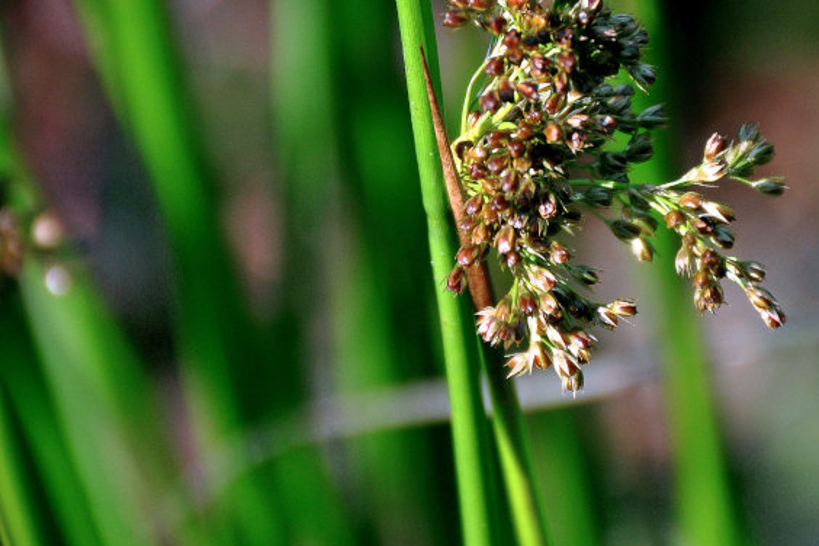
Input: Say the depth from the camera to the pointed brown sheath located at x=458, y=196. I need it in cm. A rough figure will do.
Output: 14
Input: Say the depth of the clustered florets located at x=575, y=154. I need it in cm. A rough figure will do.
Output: 14
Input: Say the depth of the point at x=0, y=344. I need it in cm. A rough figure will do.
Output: 20
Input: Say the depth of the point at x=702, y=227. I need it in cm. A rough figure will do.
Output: 14
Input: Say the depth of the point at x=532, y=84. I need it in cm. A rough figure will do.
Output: 13
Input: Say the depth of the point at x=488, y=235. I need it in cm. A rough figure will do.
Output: 13
